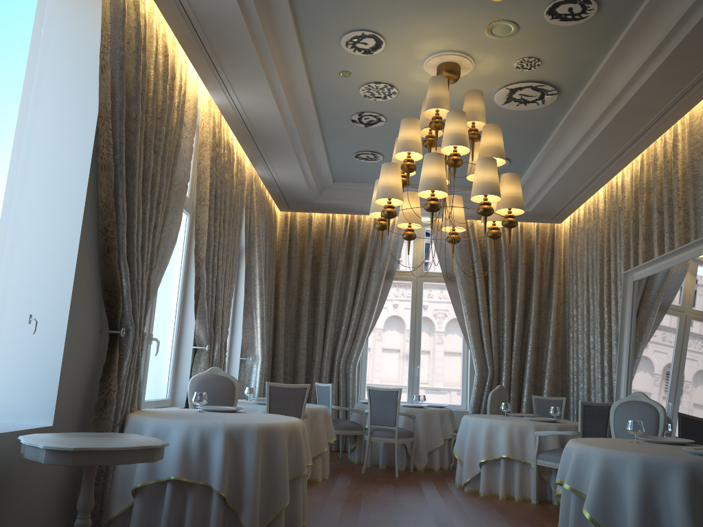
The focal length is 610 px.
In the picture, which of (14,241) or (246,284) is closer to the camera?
(14,241)

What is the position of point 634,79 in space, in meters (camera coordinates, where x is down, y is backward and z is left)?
(-1.74, -5.74, -2.66)

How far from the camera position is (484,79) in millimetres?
6309

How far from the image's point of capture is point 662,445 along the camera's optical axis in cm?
453

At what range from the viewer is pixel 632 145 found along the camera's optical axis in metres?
7.10

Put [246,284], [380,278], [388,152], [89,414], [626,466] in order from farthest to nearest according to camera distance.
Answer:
[380,278]
[246,284]
[388,152]
[89,414]
[626,466]

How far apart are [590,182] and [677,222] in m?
2.14

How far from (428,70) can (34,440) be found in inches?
187

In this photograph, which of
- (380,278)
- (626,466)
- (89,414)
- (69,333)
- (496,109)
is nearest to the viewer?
(626,466)

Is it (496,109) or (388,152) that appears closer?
(496,109)

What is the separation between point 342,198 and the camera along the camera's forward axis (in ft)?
33.2

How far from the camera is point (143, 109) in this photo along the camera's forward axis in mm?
4886

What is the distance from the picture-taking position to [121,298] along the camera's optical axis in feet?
15.2

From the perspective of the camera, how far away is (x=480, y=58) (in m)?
5.92

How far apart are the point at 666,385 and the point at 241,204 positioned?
5.51 metres

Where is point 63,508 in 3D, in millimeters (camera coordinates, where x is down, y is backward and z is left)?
(1716, -4257, 2014)

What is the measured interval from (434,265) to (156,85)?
13150 millimetres

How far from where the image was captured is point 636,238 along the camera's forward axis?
7645 mm

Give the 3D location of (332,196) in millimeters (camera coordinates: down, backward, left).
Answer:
(-1111, -10106, 313)

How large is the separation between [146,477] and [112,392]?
69 cm

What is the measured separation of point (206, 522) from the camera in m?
4.28

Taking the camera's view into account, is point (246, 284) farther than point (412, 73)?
Yes

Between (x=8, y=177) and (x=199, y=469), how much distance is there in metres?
2.51
